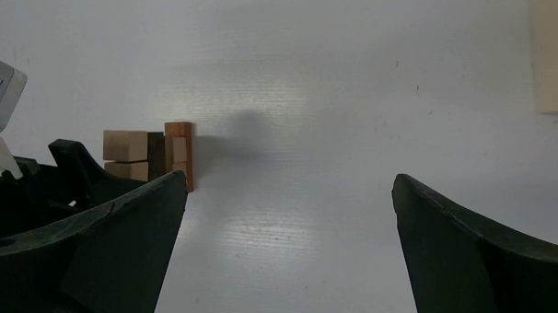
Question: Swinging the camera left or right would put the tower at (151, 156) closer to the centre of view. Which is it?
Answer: Left.

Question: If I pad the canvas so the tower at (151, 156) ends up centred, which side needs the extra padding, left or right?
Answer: Left.

